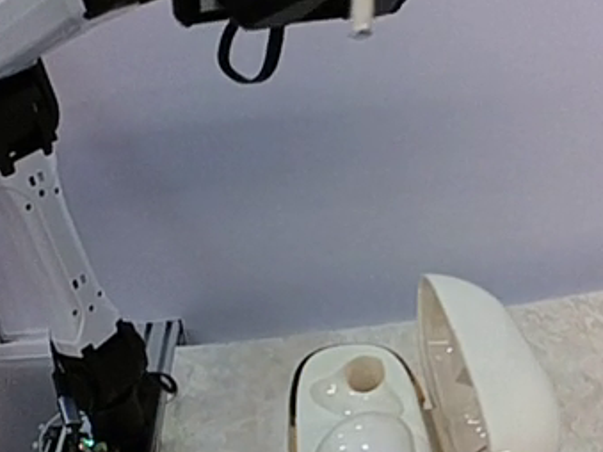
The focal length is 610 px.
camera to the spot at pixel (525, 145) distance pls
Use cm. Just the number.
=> 75.5
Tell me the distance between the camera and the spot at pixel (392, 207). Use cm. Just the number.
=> 78.3
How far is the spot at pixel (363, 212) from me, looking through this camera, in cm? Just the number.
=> 78.6
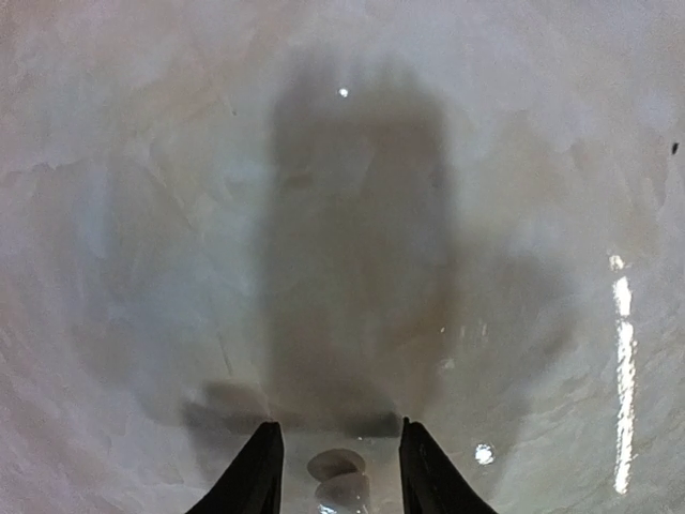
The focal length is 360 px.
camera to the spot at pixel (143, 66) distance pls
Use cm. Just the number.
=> 6.8
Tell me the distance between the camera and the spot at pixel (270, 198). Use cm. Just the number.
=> 7.8
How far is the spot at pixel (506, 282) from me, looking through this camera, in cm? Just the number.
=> 8.3
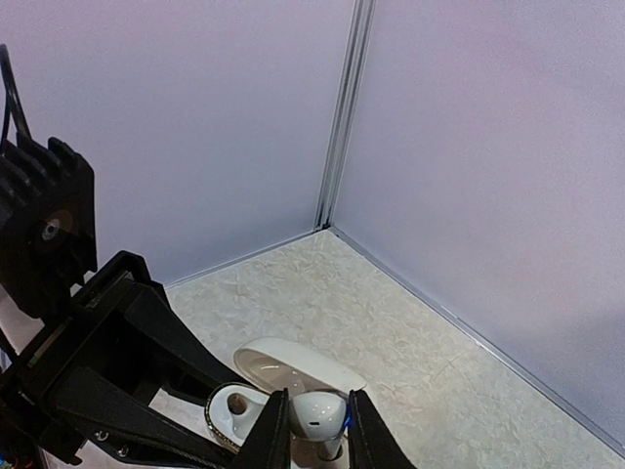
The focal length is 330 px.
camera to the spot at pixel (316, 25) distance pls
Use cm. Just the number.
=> 54.9
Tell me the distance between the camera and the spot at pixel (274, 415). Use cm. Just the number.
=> 7.7
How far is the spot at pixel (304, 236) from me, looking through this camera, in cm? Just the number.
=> 84.1
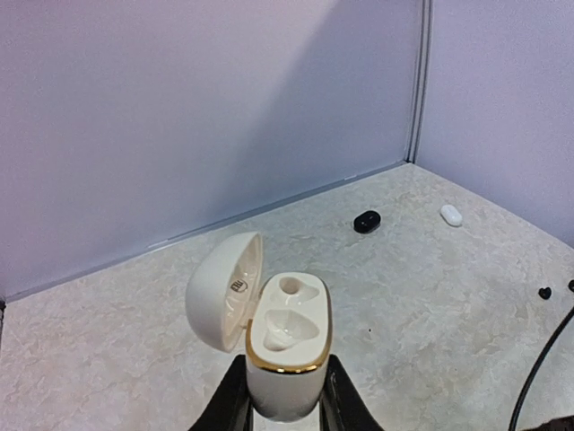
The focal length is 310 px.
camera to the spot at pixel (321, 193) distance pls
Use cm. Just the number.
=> 72.7
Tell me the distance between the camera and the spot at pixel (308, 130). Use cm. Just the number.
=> 67.8
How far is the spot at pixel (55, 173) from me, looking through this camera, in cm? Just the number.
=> 41.0
